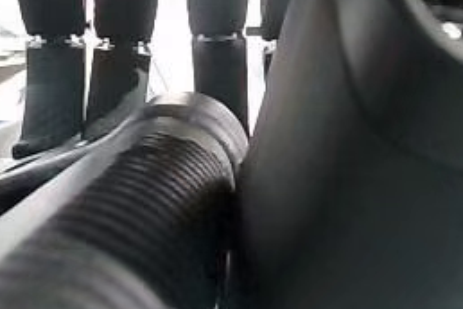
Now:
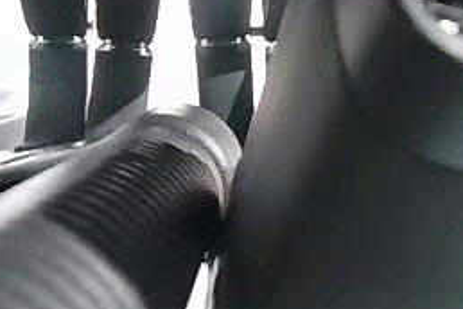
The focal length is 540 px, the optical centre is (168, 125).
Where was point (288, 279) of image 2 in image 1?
on the gripper
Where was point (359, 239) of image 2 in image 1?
on the gripper
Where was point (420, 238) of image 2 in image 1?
on the gripper
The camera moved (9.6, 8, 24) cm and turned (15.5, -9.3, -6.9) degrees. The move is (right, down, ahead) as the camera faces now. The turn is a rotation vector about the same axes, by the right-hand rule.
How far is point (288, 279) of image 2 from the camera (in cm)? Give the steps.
Same point in image 1: it moves with the camera, so can't triangulate
Depth ~ 7.0 cm
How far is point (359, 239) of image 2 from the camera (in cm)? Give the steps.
Same point in image 1: it moves with the camera, so can't triangulate
Depth ~ 6.2 cm
